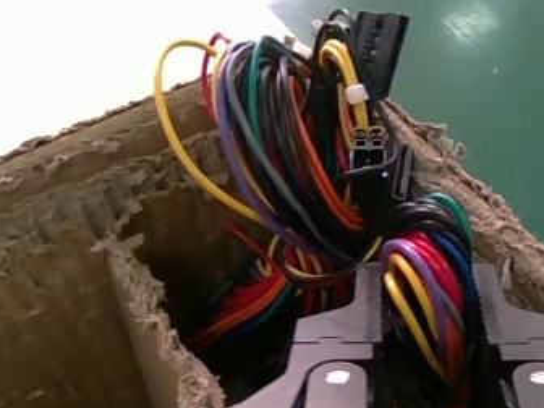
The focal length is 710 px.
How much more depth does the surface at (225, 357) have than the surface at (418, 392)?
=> 9.0 centimetres
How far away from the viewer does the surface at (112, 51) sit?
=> 70.6 centimetres
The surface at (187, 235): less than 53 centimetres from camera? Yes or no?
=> yes
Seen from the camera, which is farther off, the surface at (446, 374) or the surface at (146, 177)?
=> the surface at (146, 177)
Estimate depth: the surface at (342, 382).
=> 10.9 centimetres
